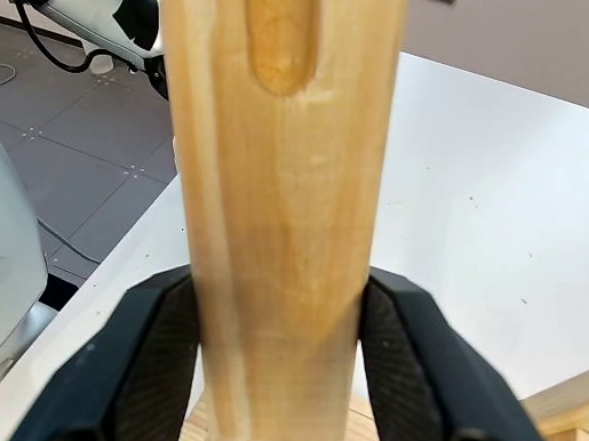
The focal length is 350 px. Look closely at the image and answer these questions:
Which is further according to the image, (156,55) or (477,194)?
(477,194)

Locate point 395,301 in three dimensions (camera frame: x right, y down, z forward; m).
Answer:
(0.021, 0.017, 0.073)

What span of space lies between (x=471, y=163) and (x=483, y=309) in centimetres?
22.3

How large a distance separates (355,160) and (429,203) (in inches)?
15.58

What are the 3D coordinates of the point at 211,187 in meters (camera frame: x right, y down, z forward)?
(-0.017, -0.007, 0.073)

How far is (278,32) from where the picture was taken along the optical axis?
6.5 cm

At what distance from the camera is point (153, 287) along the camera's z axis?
0.074m

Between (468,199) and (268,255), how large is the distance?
43.7cm

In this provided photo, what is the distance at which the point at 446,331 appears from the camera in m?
0.064

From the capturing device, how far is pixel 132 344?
6.0 centimetres

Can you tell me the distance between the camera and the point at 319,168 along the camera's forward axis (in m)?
0.071

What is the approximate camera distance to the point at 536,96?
24.43 inches

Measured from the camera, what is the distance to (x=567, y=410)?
0.524 feet

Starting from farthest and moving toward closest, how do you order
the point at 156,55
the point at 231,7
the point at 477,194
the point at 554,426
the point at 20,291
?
1. the point at 477,194
2. the point at 156,55
3. the point at 20,291
4. the point at 554,426
5. the point at 231,7

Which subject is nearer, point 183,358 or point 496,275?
point 183,358

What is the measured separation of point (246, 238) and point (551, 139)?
639mm

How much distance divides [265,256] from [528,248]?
0.438 m

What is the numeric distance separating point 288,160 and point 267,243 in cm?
1.8

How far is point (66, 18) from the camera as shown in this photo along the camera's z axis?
1.023 ft

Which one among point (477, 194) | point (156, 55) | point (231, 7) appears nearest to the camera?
point (231, 7)

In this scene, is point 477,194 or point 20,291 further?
point 477,194

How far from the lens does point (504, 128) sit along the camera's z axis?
55.0 cm

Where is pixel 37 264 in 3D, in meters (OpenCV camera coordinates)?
(-0.199, 0.034, 0.268)
